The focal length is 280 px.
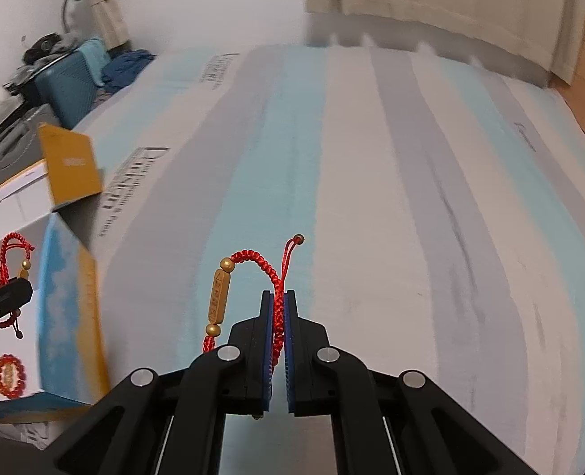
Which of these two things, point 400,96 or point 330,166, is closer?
point 330,166

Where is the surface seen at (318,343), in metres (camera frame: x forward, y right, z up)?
(0.089, 0.009, -0.036)

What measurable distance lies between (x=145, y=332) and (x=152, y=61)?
1.154 metres

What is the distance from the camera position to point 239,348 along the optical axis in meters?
0.079

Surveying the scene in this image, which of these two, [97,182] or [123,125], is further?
[123,125]

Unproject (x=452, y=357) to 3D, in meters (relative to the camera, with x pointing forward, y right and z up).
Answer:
(0.259, 0.186, -0.139)

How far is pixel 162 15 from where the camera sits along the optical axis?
80.3 cm

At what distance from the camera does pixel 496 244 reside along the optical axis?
1.151 ft

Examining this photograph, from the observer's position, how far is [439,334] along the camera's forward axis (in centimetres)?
27.8

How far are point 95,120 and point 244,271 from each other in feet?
2.709

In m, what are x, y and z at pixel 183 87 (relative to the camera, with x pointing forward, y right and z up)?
(0.757, -0.352, 0.491)

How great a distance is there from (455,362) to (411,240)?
179 millimetres

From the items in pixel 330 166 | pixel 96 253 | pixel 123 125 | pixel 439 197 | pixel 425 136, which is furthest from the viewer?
pixel 123 125

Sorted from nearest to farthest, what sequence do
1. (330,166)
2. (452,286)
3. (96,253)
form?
1. (452,286)
2. (96,253)
3. (330,166)

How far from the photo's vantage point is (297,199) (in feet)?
1.380

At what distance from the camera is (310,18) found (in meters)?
0.834

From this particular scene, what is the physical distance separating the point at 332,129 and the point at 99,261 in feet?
1.670

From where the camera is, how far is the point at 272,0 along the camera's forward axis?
777mm

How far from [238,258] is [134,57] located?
123.9cm

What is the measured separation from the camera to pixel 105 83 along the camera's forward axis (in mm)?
835

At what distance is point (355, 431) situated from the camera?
50 millimetres

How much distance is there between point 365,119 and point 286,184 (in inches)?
11.28

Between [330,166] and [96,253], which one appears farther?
[330,166]
